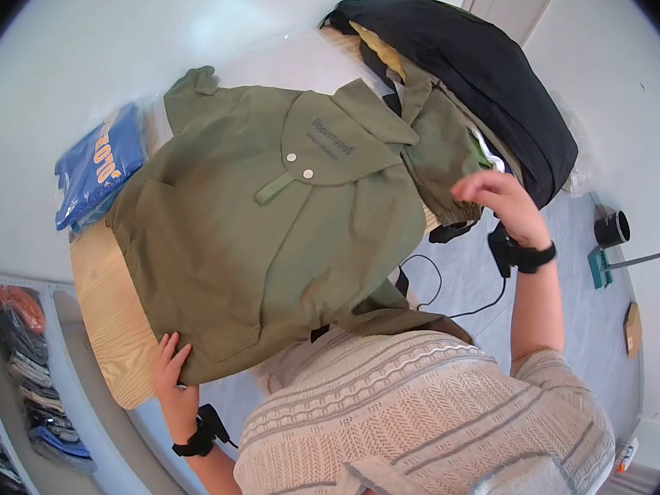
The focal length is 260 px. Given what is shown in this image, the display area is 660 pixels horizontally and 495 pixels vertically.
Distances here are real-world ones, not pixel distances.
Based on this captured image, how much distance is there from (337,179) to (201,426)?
1.440 feet

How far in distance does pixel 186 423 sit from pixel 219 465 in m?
0.08

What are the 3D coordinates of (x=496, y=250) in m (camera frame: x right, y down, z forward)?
(0.237, 0.001, 0.317)

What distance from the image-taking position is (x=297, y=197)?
38.0 cm

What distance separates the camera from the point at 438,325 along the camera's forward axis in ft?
1.14

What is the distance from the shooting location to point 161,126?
16.55 inches

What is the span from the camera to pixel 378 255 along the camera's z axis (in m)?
0.33

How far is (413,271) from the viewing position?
3.631 feet

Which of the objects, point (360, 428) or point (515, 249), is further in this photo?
point (515, 249)

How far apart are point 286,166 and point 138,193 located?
0.923ft

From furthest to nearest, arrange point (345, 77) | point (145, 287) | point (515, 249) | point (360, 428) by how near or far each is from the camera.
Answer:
point (345, 77), point (145, 287), point (515, 249), point (360, 428)

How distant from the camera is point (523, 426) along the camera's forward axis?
115mm

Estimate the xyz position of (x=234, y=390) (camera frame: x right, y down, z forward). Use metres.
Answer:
(-0.394, 0.580, 0.901)

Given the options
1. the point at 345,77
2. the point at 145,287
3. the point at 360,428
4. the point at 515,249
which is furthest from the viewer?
the point at 345,77

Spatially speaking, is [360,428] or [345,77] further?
[345,77]

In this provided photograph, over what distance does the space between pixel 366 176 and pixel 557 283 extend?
32.1 centimetres

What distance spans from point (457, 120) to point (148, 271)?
57.4 centimetres

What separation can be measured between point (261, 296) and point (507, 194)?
1.147 feet

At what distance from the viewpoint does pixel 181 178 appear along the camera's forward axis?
38.0 cm

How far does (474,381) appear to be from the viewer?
171 mm

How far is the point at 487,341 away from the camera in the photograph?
3.367ft

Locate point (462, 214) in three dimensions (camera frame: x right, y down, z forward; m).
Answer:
(0.204, -0.052, 0.362)
